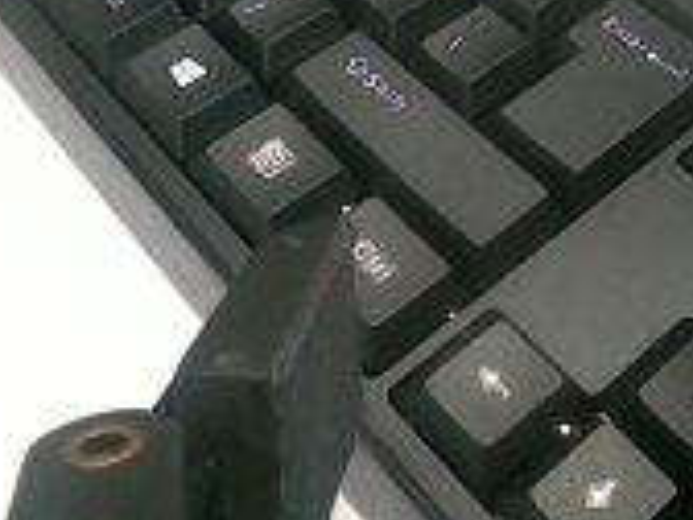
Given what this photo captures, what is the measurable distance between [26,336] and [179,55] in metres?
0.05

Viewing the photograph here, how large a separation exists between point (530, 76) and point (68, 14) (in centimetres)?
8.0

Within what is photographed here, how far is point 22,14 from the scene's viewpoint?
166mm

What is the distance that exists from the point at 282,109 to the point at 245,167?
12mm

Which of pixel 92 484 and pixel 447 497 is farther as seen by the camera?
pixel 447 497

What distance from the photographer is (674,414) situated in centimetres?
10.7

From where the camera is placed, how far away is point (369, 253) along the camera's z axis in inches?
4.94

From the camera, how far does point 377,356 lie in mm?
120

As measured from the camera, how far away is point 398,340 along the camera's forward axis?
0.397ft

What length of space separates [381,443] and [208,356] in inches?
1.86

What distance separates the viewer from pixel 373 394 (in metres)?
0.12

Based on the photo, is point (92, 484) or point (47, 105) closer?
point (92, 484)

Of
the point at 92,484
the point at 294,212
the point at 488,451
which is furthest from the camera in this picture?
the point at 294,212

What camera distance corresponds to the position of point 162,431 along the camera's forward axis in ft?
0.23

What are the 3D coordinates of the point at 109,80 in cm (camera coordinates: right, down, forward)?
(-3.8, -3.0, 15.4)

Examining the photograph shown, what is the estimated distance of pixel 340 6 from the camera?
0.16m

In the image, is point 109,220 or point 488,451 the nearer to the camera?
point 488,451

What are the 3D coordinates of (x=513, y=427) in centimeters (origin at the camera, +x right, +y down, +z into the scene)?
(2.1, 2.1, 11.0)

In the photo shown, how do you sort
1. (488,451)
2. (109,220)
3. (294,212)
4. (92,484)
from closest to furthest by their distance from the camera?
(92,484)
(488,451)
(294,212)
(109,220)

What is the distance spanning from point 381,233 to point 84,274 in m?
0.05

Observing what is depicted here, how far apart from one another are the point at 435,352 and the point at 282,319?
0.149ft

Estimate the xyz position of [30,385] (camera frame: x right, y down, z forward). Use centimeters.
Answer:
(-4.6, 1.9, 14.3)

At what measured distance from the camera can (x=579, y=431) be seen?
11.1 cm
